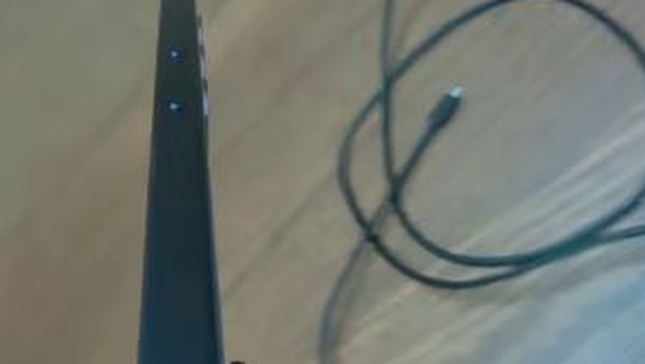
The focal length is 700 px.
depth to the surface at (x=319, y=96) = 0.55 m
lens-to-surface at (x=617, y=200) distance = 0.39 m
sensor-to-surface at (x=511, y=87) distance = 0.45 m
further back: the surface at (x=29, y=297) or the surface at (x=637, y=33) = The surface at (x=29, y=297)
